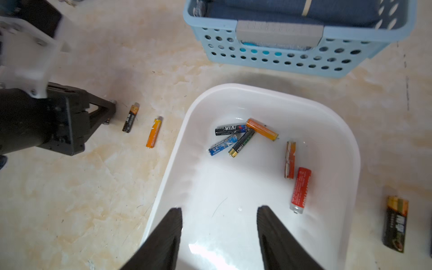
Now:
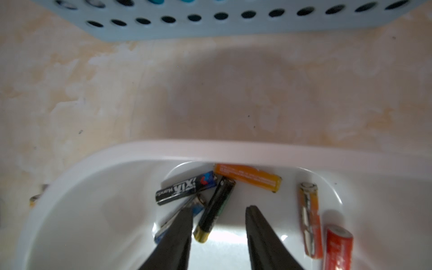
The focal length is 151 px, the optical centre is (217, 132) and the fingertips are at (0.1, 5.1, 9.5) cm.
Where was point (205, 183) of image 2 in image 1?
[240, 128]
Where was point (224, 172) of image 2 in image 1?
[251, 124]
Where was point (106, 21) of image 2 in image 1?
[218, 53]
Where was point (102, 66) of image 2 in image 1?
[204, 70]
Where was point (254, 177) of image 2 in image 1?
[265, 130]
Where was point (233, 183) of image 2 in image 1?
[254, 132]
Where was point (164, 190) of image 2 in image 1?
[220, 128]
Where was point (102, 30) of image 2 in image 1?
[214, 56]
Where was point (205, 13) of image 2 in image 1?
[258, 58]
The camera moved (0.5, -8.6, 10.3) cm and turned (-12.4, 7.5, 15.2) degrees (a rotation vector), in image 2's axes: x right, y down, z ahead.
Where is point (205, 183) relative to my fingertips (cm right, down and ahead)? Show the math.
Same point in image 1: (240, 128)
Lens distortion: small
With the camera's turn undone = (240, 128) rotated by (12.4, -7.5, -15.2) degrees = (214, 92)
Parallax in y = 92 − 183 = -91 px
Pixels from centre = 92 − 132 = -40 px
Depth = (focal length × move down − pixels from centre × move ahead) / parallax = (151 × (-8.6) − (-40) × 10.3) / (-91) = (-1298.6 − (-412)) / (-91) = -886.6 / (-91) = 9.7 cm
Right of the camera ≈ -0.8 cm
Down from the camera ≈ 3.1 cm
Offset = (right, down, depth) − fingertips = (-0.8, 3.1, 9.7) − (0.1, 5.1, 9.5) = (-0.9, -2.0, 0.2) cm
Between the fingers? maybe
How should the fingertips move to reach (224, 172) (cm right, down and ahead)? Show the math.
Same point in image 1: (251, 124)
Lens distortion: small
With the camera's turn undone = (251, 124) rotated by (12.4, -7.5, -15.2) degrees = (224, 85)
Parallax in y = 85 − 172 = -87 px
Pixels from centre = 85 − 132 = -47 px
Depth = (focal length × move down − pixels from centre × move ahead) / parallax = (151 × (-8.6) − (-47) × 10.3) / (-87) = (-1298.6 − (-484.1)) / (-87) = -814.5 / (-87) = 9.4 cm
Right of the camera ≈ 0.5 cm
Down from the camera ≈ 2.3 cm
Offset = (right, down, depth) − fingertips = (0.5, 2.3, 9.4) − (0.1, 5.1, 9.5) = (0.4, -2.8, -0.1) cm
Between the fingers? no
